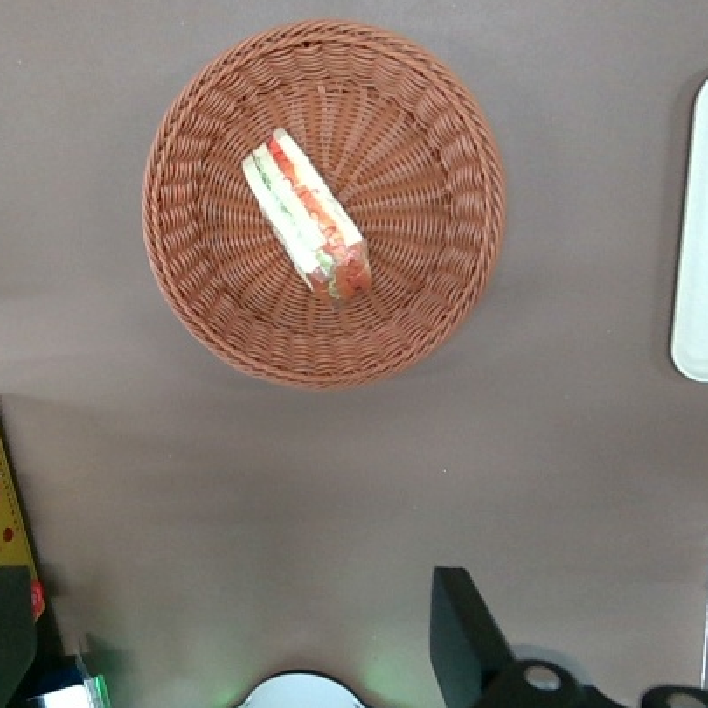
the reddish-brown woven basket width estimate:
29.2 cm
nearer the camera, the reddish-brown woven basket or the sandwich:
the sandwich
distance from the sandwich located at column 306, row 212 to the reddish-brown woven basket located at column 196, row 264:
13.3 cm
